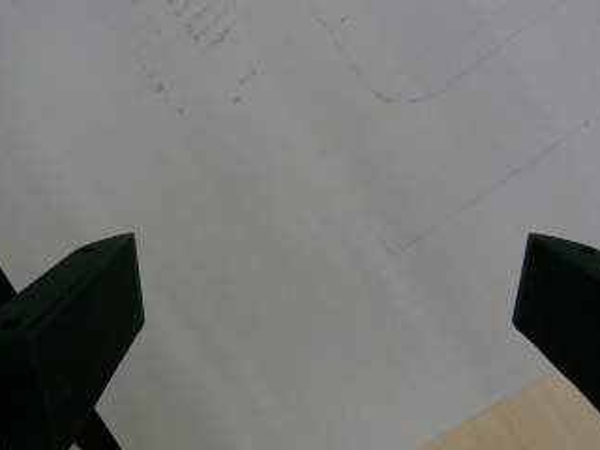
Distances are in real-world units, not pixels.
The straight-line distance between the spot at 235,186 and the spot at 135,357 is 14.9 cm.
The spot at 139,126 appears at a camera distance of 29.8 cm.
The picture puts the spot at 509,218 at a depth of 28.1 cm.
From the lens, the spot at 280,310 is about 29.5 cm away.
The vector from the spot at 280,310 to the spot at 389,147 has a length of 13.9 cm.
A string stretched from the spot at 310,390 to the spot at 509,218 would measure 18.4 cm.
